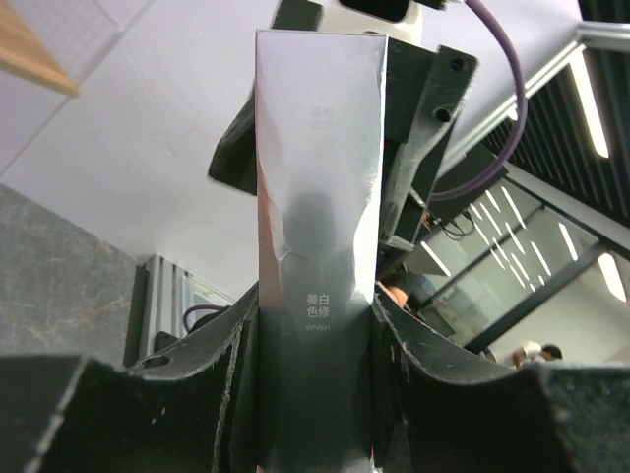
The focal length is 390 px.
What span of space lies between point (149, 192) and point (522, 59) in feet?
2.50

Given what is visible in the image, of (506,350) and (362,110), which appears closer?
(362,110)

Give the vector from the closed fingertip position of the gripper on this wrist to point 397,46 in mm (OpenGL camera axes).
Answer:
(41, 116, -47)

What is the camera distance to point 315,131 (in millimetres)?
106

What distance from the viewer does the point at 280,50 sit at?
10.5 cm

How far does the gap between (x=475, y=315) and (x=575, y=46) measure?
12.479ft

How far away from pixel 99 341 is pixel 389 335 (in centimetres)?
52.9

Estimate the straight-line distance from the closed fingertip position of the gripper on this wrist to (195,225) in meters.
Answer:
0.65

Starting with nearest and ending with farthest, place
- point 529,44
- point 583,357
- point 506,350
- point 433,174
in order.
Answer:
point 433,174 → point 529,44 → point 583,357 → point 506,350

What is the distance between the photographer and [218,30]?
1.935 feet

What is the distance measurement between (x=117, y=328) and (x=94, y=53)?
1.197 feet

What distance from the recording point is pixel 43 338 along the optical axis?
0.44 metres

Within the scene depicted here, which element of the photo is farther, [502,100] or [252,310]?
[502,100]

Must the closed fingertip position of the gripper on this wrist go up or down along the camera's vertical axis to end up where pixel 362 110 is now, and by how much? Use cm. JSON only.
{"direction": "up", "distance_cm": 5.4}

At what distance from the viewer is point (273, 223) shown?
0.11m

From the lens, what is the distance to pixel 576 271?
3.82m

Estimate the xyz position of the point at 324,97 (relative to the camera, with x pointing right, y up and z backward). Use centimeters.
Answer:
(0.1, 3.9, -10.6)

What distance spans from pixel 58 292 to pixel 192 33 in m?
0.42

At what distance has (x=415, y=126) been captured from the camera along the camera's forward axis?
0.17 m

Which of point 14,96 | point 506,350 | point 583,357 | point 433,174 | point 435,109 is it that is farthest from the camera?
point 506,350

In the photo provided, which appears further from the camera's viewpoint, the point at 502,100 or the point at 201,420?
the point at 502,100

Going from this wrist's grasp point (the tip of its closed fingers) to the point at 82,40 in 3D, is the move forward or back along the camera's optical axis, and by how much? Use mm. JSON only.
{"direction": "forward", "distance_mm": 203}

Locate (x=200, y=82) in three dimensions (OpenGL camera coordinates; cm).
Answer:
(-19.4, 25.1, -61.9)

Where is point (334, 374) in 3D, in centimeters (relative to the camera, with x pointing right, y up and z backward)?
(0.4, -3.8, -10.6)

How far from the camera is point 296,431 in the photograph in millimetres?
105

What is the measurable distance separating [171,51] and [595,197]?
4.25 meters

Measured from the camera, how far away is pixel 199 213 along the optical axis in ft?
2.42
